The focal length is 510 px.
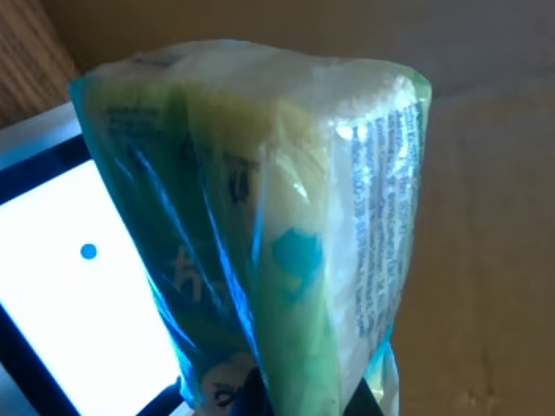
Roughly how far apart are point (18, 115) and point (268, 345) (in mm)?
162

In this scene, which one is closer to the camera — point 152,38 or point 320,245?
point 320,245

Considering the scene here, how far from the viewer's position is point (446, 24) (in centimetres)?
16.8

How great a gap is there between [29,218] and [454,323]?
175mm

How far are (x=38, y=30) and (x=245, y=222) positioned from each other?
0.589 feet

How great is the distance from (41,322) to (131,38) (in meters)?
0.146

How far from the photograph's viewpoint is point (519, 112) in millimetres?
170

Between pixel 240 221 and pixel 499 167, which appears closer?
pixel 240 221

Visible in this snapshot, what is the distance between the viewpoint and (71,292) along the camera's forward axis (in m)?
0.120

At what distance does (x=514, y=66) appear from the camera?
0.164 meters

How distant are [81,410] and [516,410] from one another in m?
0.194

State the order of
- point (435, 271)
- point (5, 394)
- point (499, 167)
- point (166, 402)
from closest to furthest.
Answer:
point (5, 394) → point (166, 402) → point (499, 167) → point (435, 271)

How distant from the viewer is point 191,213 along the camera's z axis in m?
0.078

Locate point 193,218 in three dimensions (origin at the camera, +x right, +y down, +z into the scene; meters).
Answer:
(-0.012, 0.002, 0.079)

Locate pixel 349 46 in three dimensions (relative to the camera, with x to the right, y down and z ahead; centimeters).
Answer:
(2.7, -5.9, 18.6)

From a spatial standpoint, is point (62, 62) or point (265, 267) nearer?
point (265, 267)

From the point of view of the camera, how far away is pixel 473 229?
0.645 ft

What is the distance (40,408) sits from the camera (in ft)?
0.377

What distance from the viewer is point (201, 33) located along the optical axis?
0.208 meters

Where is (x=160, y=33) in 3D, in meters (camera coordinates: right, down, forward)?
(-0.048, -0.072, 0.216)

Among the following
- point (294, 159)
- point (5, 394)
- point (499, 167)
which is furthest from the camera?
point (499, 167)

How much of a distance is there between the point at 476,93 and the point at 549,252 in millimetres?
68

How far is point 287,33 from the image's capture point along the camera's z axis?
0.193 metres
